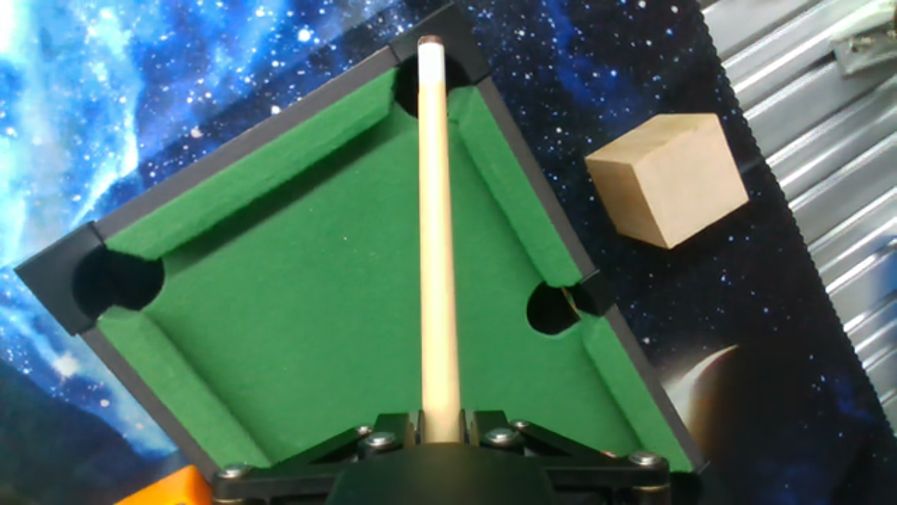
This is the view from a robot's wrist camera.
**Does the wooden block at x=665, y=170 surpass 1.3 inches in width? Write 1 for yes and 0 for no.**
1

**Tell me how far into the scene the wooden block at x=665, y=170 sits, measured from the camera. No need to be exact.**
The z-distance from the camera to the wooden block at x=665, y=170 is 36 centimeters.

